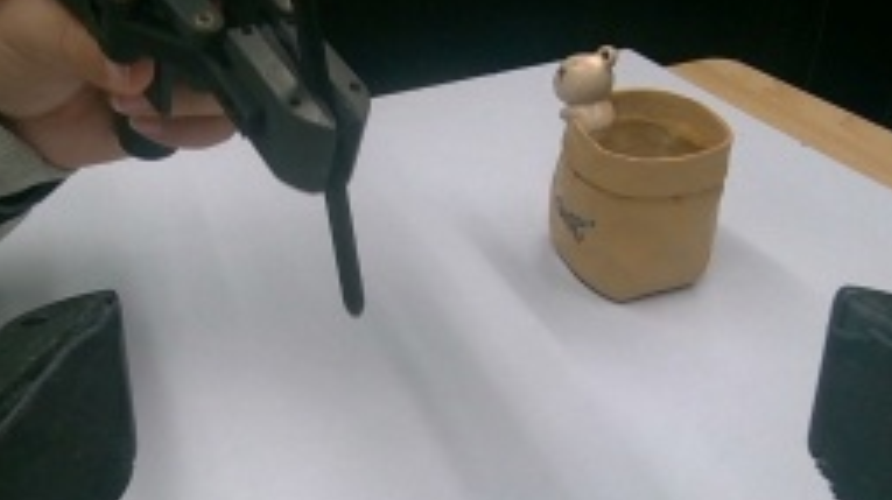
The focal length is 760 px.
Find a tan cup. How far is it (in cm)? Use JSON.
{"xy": [641, 173], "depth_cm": 31.9}
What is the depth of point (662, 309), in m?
0.36
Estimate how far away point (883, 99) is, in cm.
136.4
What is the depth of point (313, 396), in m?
0.32
